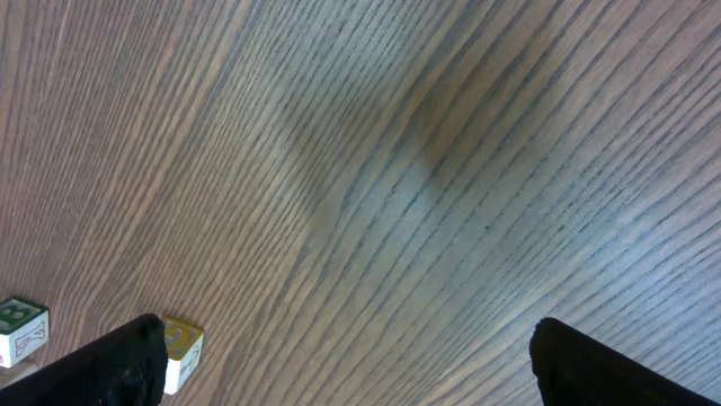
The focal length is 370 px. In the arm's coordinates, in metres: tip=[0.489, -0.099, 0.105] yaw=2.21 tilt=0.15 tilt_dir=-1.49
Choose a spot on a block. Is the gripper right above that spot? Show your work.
Block: at (24, 315)
Where the gripper would land: (385, 198)
Gap right in the picture ≈ -0.254 m
Gap up in the picture ≈ -0.100 m
Picture right, in the arm's axes = (cos(yaw), sin(yaw)) = (cos(2.21), sin(2.21)) = (-0.597, 0.803)
Picture up, in the arm's axes = (-sin(yaw), cos(yaw)) = (-0.803, -0.597)
Move = gap right × picture right + gap up × picture up = -0.254 × (-0.597, 0.803) + (-0.100) × (-0.803, -0.597) = (0.232, -0.144) m
New position = tip + move = (0.489, -0.099) + (0.232, -0.144) = (0.721, -0.243) m
Distance to move = √(0.232² + (-0.144)²) = 0.273 m
Lined up (within 0.02 m)? 0.273 ≥ 0.02, so no
